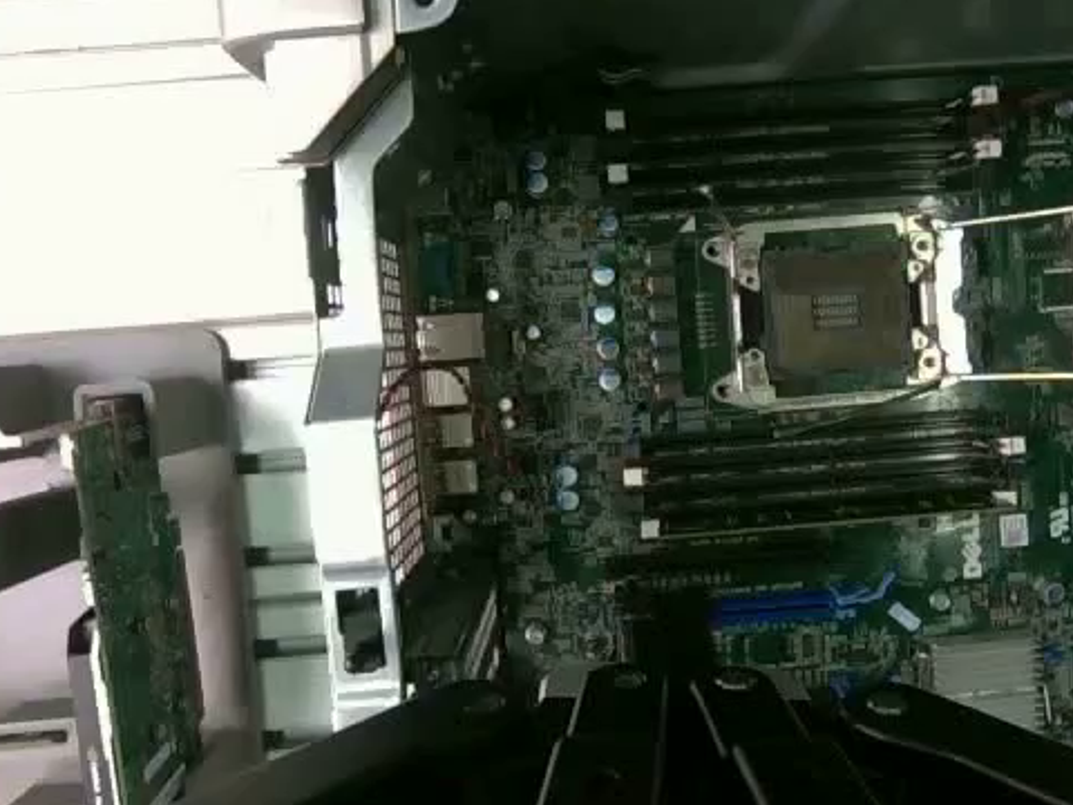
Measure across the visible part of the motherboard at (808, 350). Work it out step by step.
Physical span: about 24.1 cm
Opposite edges: (799, 85), (820, 684)
Span in the image = sqrt((820 - 799)^2 + (684 - 85)^2) = 599 px
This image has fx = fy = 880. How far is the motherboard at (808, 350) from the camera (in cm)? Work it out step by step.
Distance = focal length * physical span / span in the image = 880 * 24.1 / 599 = 35.4 cm
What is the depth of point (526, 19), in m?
0.24
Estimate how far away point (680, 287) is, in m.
0.35
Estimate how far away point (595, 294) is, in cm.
35.1
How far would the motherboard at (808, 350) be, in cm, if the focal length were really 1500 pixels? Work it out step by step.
Distance = focal length * physical span / span in the image = 1500 * 24.1 / 599 = 60.4 cm
